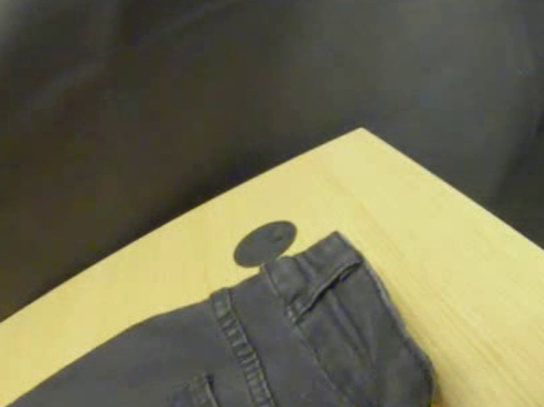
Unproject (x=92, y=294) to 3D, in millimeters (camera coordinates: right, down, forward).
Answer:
(-180, 92, 387)

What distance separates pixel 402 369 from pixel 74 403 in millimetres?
212

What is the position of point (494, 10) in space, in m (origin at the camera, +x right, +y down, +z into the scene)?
(0.227, -0.255, 0.393)

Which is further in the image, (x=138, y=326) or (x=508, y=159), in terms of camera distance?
(x=508, y=159)

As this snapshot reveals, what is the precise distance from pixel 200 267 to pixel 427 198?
177 mm

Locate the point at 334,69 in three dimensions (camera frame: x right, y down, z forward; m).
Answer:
(0.057, -0.160, 0.431)

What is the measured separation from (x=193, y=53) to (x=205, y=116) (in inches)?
2.96

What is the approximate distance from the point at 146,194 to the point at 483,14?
1.406 feet

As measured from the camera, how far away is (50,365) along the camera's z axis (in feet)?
1.027

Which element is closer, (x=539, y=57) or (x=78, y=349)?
(x=78, y=349)

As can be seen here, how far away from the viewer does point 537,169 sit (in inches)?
18.91

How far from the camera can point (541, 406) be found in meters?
0.112

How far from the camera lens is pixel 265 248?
30.5cm

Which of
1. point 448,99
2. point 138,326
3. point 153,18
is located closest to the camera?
point 138,326

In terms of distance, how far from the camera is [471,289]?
0.181 metres

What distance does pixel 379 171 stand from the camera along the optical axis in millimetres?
333

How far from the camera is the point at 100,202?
17.74 inches

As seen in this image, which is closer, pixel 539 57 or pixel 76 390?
pixel 76 390

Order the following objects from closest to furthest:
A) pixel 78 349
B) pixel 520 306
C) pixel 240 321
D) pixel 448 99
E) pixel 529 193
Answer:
pixel 520 306 → pixel 240 321 → pixel 78 349 → pixel 448 99 → pixel 529 193

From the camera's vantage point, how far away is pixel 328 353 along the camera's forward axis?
0.175m

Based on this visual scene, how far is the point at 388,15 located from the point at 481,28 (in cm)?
10.7

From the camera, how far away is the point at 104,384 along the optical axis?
9.07 inches

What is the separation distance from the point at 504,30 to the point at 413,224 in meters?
0.330
